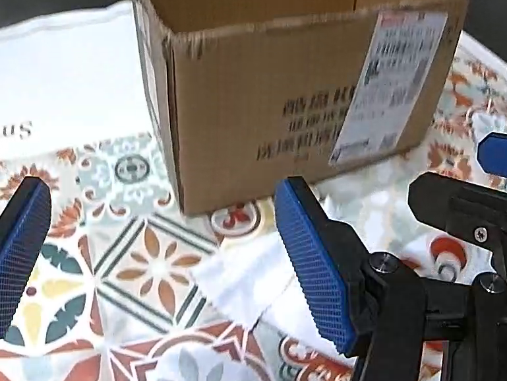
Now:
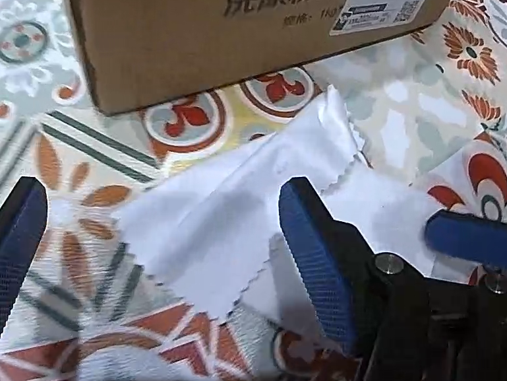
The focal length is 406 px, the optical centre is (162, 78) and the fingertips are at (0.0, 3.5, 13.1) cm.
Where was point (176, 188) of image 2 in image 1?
[228, 255]
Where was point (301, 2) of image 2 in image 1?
[304, 148]
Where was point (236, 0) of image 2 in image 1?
[263, 151]
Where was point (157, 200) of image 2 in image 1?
[216, 262]
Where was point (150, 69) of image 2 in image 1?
[214, 188]
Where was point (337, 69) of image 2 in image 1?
[337, 185]
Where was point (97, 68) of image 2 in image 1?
[185, 188]
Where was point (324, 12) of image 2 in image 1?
[321, 151]
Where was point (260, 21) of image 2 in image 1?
[279, 160]
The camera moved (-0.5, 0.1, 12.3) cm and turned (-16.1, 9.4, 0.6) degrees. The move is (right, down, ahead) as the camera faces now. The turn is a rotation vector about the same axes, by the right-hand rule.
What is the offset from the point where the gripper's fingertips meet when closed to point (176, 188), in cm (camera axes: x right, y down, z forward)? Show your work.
In image 1: (228, 255)
Lens distortion: too large to triangulate
Depth ≈ 15.2 cm
Right of the camera = (x − centre x) × depth ÷ focal length = (176 − 162) × 15.2 ÷ 406 = 0.5 cm
Down from the camera = (y − centre y) × depth ÷ focal length = (188 − 78) × 15.2 ÷ 406 = 4.1 cm
Offset = (right, down, depth) − fingertips = (0.5, 4.1, 15.2) − (0.0, 3.5, 13.1) = (0.5, 0.6, 2.1) cm
Between the fingers? no
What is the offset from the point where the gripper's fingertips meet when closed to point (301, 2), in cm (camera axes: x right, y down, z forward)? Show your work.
In image 1: (304, 148)
Lens distortion: small
Without the rotation = (304, 148) rotated by (16.1, -9.4, -0.6) degrees = (232, 31)
Disparity in x = 232 − 301 = -69 px
Pixels from centre = 232 − 162 = 70 px
Depth = (focal length × move right − pixels from centre × move ahead) ÷ disparity = (406 × (-0.5) − 70 × 12.3) ÷ (-69) = (-203 − 861) ÷ (-69) = -1064 ÷ (-69) = 15.4 cm
Right of the camera ≈ 5.6 cm
Down from the camera ≈ -3.0 cm
Offset = (right, down, depth) − fingertips = (5.6, -3.0, 15.4) − (0.0, 3.5, 13.1) = (5.6, -6.5, 2.3) cm
Between the fingers? no
